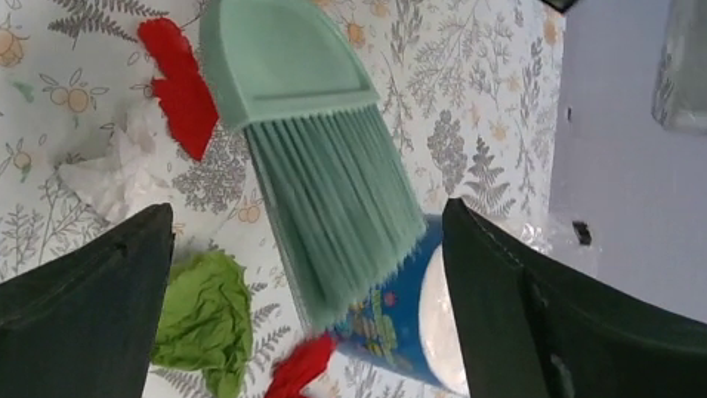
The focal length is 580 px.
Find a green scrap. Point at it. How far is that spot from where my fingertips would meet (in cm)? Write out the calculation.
Where the fingertips would meet: at (307, 217), depth ≈ 14.9 cm
Green scrap: at (204, 329), depth ≈ 34.1 cm
Ahead = object depth − fingertip depth = 34.1 − 14.9 = 19.2 cm
Right of the fingertips ≈ -6.2 cm
Down from the fingertips ≈ 9.0 cm
Straight-line distance = √(ahead² + right² + down²) = √(19.2² + (-6.2)² + 9.0²) = 22.1 cm
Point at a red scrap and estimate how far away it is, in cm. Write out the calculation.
Position in the image: (182, 92)
Opposite edges: (151, 20), (205, 150)
Size in pixels = √((205 − 151)² + (150 − 20)²) = 141 px
Physical size ≈ 8.4 cm
Depth = focal length × physical size / size in pixels = 580 × 8.4 / 141 = 34.6 cm
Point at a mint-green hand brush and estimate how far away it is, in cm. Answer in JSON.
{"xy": [287, 80], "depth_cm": 19.1}
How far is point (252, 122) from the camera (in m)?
0.163
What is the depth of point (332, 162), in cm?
19.0
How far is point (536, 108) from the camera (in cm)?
62.7
